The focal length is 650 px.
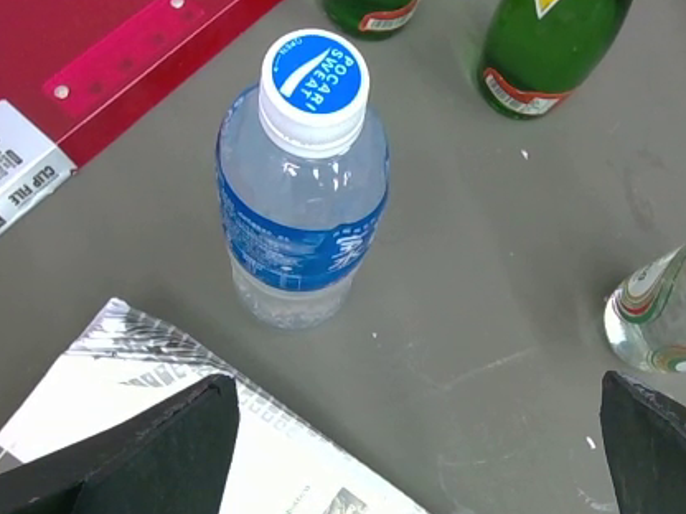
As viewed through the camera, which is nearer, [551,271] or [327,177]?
[327,177]

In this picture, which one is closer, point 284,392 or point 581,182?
point 284,392

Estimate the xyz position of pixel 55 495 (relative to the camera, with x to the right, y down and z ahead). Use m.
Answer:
(-0.036, 0.030, 0.083)

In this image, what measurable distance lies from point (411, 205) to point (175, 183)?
0.138 meters

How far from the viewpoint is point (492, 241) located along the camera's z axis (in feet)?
1.291

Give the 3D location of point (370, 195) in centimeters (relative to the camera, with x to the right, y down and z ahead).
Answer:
(0.9, -2.0, 21.8)

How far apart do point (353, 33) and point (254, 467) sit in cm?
26.9

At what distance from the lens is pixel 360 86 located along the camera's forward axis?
0.591 feet

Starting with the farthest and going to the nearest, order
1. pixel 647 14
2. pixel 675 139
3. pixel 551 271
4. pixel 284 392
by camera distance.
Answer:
1. pixel 647 14
2. pixel 675 139
3. pixel 551 271
4. pixel 284 392

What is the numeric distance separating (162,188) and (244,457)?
161 mm

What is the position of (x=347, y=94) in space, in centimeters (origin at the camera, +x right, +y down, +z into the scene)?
(0.2, -4.4, 17.9)

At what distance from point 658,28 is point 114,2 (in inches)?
14.35

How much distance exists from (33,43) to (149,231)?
4.98 inches

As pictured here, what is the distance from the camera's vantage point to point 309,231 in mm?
218

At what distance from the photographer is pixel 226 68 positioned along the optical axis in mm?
413

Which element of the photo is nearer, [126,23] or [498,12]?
[498,12]

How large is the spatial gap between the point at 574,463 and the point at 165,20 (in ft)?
1.162

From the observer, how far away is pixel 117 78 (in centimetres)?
38.7

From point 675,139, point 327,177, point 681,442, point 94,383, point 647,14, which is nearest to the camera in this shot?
point 681,442

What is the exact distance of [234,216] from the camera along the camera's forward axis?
0.229 metres

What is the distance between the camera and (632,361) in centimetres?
36.3

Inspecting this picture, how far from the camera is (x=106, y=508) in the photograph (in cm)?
9.2

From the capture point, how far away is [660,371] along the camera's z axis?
352mm
